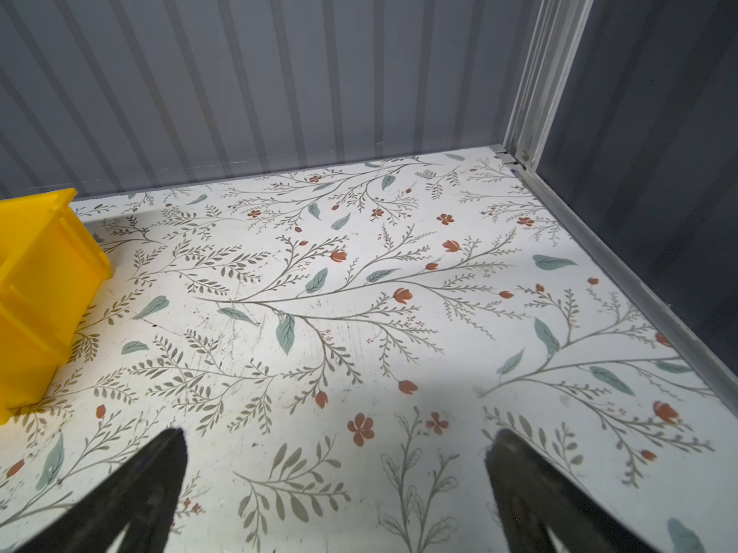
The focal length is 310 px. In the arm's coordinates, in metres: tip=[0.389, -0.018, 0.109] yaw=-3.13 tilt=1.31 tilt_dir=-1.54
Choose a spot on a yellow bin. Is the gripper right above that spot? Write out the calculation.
Yellow bin: pixel (31, 296)
Where the gripper would land: (350, 524)
Gap right in the image ≈ -0.219 m
Gap up in the image ≈ 0.119 m
Image right, in the arm's axes = (cos(yaw), sin(yaw)) = (cos(-3.13), sin(-3.13)) = (-1.000, -0.012)
Image up, in the arm's axes = (-sin(yaw), cos(yaw)) = (0.012, -1.000)
Move = gap right × image right + gap up × image up = -0.219 × (-1.000, -0.012) + 0.119 × (0.012, -1.000) = (0.220, -0.116) m
New position = tip + move = (0.389, -0.018) + (0.220, -0.116) = (0.609, -0.134) m
Distance to move = √(0.220² + (-0.116)²) = 0.249 m
Lined up (within 0.02 m)? 0.249 ≥ 0.02, so no
